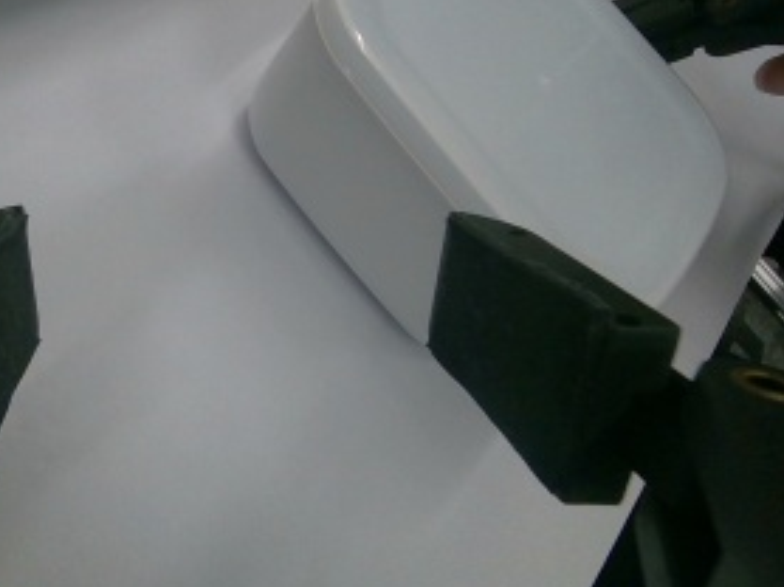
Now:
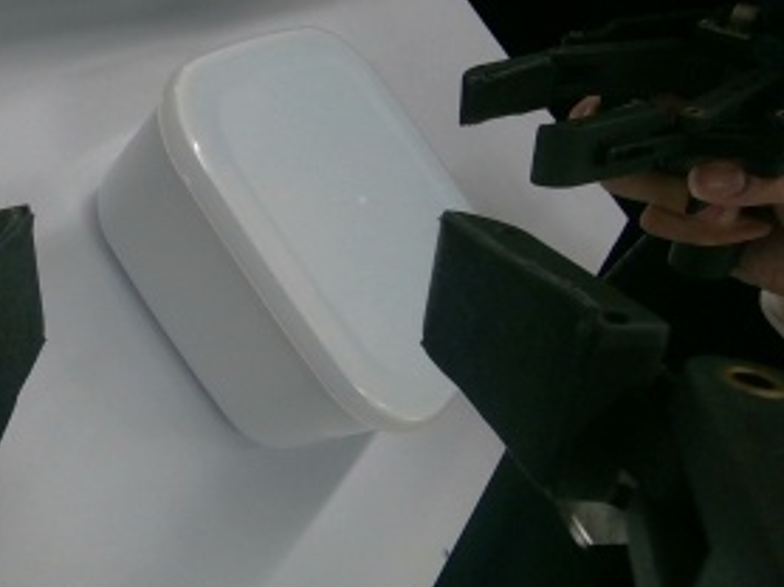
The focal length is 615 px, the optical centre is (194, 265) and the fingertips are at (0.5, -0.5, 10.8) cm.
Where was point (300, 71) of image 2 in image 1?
out of view
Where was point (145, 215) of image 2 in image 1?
[302, 123]
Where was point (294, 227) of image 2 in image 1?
[473, 113]
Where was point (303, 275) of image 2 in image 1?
[488, 163]
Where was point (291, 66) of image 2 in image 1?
out of view
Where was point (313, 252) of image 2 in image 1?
[496, 138]
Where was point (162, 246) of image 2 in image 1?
[322, 153]
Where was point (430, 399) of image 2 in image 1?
[664, 270]
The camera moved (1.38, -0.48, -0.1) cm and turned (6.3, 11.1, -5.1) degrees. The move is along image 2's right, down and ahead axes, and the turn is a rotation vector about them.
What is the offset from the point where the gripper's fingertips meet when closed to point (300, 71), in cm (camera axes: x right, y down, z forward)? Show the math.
Match in image 1: out of view, so can't triangulate
Depth ~ 19.9 cm
Right of the camera = (x - centre x) * depth / focal length = (300 - 194) * 19.9 / 615 = 3.4 cm
Down from the camera = (y - centre y) * depth / focal length = (71 - 265) * 19.9 / 615 = -6.3 cm
Offset = (right, down, depth) - fingertips = (3.4, -6.3, 19.9) - (0.5, -0.5, 10.8) = (2.9, -5.8, 9.1) cm
Is that point where the fingertips would close? no
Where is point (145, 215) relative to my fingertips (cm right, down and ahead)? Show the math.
Match in image 1: (302, 123)
Lens distortion: small
Corrected for the turn = (302, 123) rotated by (-6.3, -11.1, 5.1) degrees = (190, 199)
Parallax in x = 190 - 145 = 45 px
Pixels from centre = 190 - 194 = -4 px
Depth = (focal length * move right - pixels from centre * move ahead) / parallax = (615 * 1.38 - (-4) * (-0.1)) / 45 = (848.7 - 0.4) / 45 = 848.3 / 45 = 18.9 cm
Right of the camera = (x - centre x) * depth / focal length = (145 - 194) * 18.9 / 615 = -1.5 cm
Down from the camera = (y - centre y) * depth / focal length = (215 - 265) * 18.9 / 615 = -1.5 cm
Offset = (right, down, depth) - fingertips = (-1.5, -1.5, 18.9) - (0.5, -0.5, 10.8) = (-2.0, -1.0, 8.1) cm
Is that point where the fingertips would close? no
